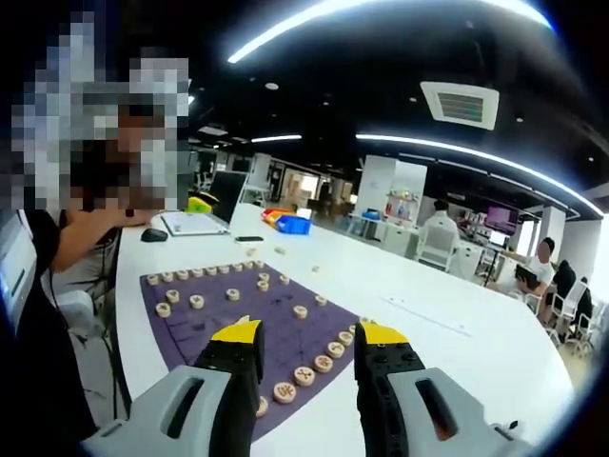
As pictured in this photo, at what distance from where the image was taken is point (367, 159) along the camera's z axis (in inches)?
211.16

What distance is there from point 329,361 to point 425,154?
5313 millimetres

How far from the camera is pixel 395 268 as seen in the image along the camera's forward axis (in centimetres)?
80.0

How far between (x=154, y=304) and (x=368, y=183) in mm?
5616

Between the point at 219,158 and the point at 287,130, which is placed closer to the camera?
the point at 287,130

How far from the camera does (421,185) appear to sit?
3.588 meters

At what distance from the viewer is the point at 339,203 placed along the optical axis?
5631 mm

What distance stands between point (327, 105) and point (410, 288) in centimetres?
343.3

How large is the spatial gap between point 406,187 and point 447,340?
4.031 metres

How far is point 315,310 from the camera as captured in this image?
39.9cm

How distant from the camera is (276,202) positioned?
219.11 inches

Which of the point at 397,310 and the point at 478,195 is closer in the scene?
the point at 397,310

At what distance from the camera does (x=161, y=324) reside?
9.08 inches

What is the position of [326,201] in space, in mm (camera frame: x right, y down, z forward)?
(513, -823, 5621)

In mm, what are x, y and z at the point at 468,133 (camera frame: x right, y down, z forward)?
(2582, -1563, 2180)

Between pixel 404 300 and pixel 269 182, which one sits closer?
pixel 404 300

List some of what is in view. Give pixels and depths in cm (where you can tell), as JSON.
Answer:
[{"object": "computer mouse", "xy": [152, 235], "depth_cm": 50.8}, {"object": "laptop", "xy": [214, 205]}, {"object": "square air vent", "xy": [460, 103]}, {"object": "large white table", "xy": [447, 333], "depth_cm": 34.8}]

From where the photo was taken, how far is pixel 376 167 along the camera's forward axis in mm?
5206
